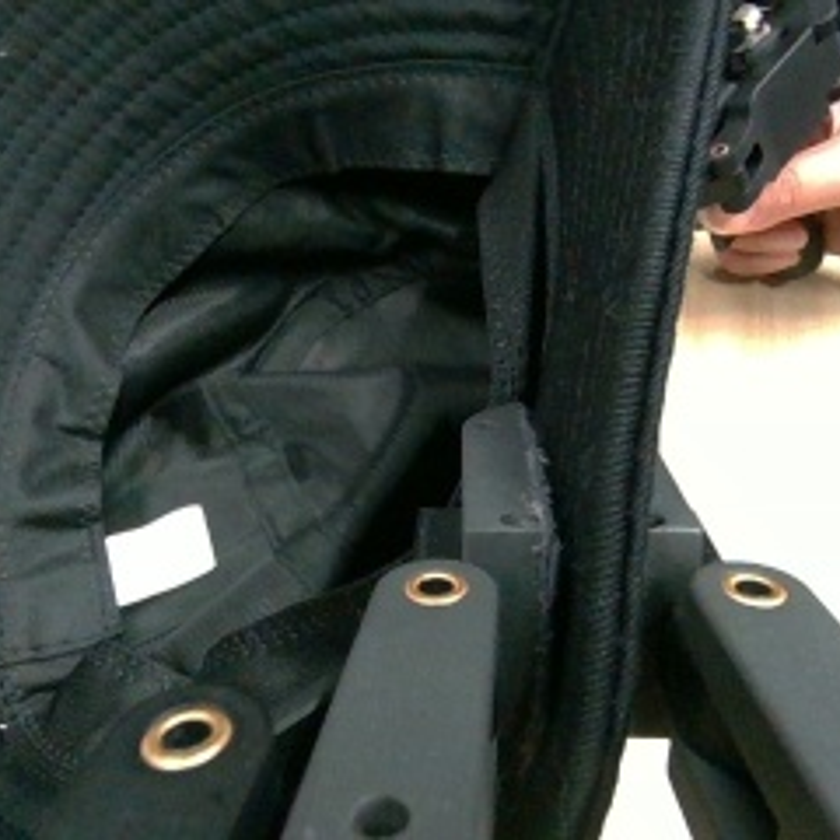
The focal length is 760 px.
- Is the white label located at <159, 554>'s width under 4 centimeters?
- Yes.
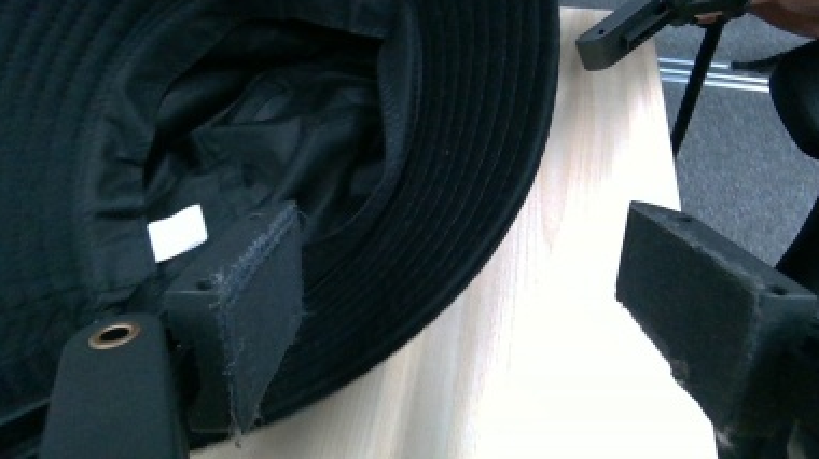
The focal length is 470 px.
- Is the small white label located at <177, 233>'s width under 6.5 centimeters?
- Yes.
